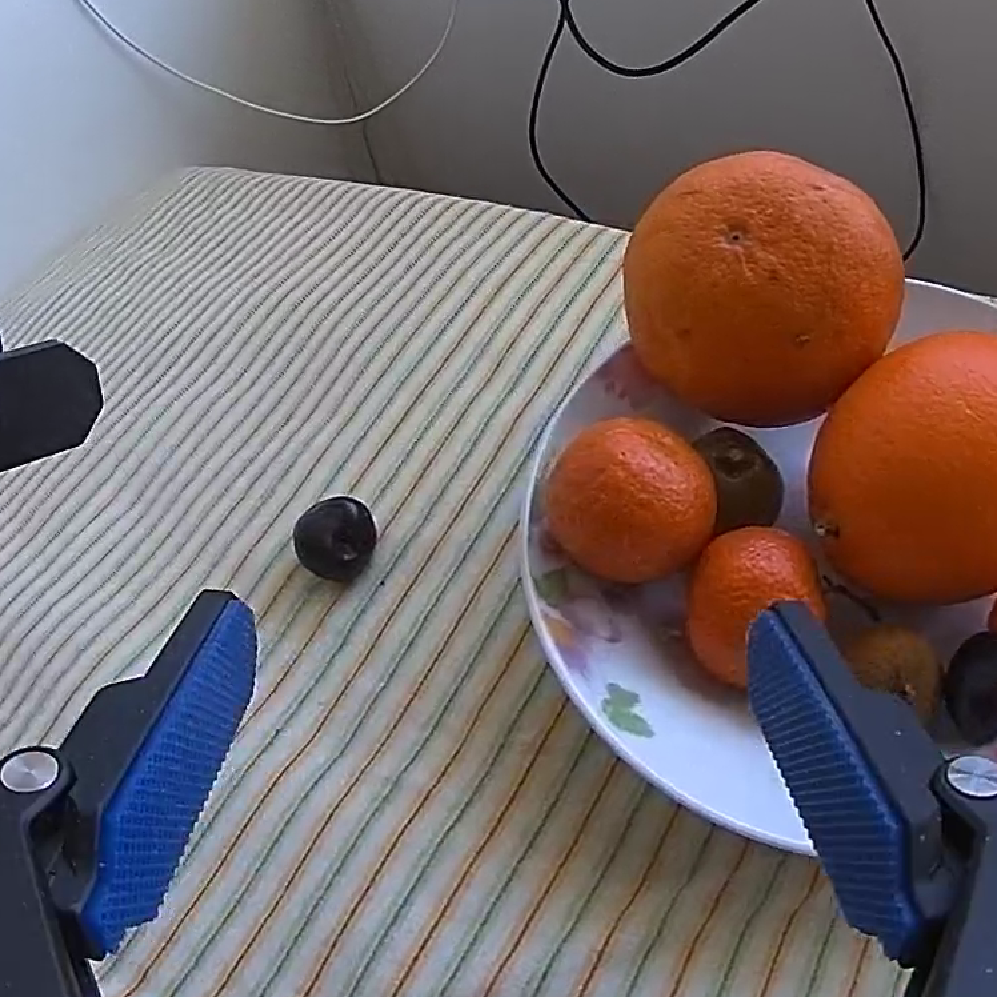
**Suppose the flowered white plate near (685, 729) gets bumped rightward in the photo. Does that move it toward the centre?**
no

**If the camera had to dodge the small dark fruit near (337, 537), which way should it dodge, left or right?**
right

**In standard image coordinates, is the x value of the flowered white plate near (685, 729) greater than half the image width?**
yes

**Which way should the wrist camera pan, left or right, to push the small dark fruit near (337, 537) out of the image soonest?**
right

